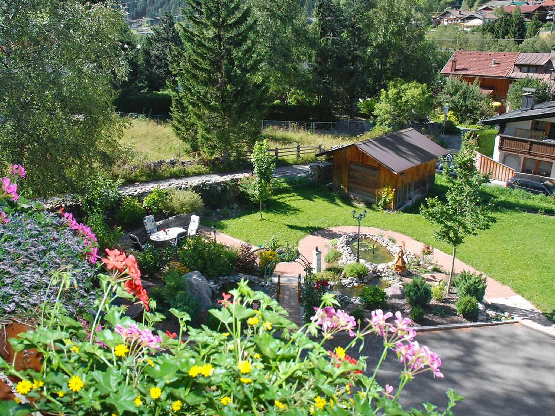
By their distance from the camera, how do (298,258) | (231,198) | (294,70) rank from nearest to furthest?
(298,258) < (231,198) < (294,70)

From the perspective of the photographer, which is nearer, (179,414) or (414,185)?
(179,414)

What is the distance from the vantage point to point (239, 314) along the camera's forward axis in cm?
306

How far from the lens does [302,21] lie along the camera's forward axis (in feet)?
116

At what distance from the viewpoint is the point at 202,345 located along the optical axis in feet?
10.3

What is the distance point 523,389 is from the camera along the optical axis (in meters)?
9.23

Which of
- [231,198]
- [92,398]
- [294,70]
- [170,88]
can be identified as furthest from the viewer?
[294,70]

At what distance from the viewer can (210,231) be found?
1812 centimetres

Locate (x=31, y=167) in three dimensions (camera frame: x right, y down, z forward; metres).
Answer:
(-6.47, -1.07, 12.53)

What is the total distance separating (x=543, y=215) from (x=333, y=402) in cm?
2164

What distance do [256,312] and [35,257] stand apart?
257 centimetres

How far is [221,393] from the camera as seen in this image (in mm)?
2789

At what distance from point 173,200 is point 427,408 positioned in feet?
54.7

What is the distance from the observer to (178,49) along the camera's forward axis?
24781 millimetres

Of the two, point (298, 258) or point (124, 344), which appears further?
point (298, 258)

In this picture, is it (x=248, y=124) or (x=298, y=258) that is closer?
(x=298, y=258)

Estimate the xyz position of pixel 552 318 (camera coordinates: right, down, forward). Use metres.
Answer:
(7.42, 2.99, 12.84)

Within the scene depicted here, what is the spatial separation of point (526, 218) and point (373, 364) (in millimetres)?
14416

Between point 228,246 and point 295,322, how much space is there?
18.0 feet

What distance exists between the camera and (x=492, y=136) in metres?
37.3

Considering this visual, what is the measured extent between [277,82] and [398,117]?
10.1 metres

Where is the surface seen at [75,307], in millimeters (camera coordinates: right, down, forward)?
(-1921, 948, 4516)

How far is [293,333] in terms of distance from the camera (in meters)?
3.13
